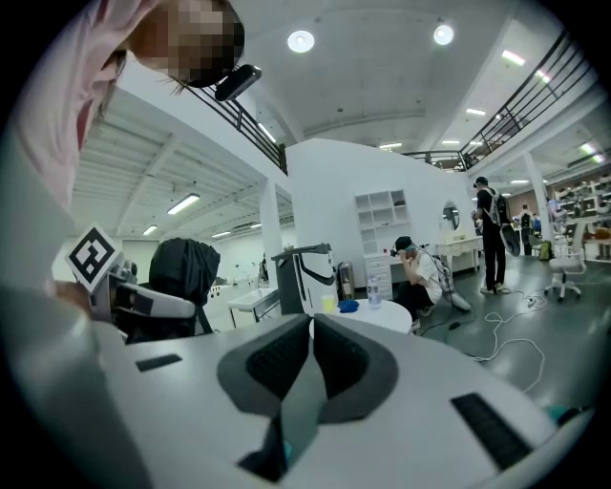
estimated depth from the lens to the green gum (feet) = Green gum not found.
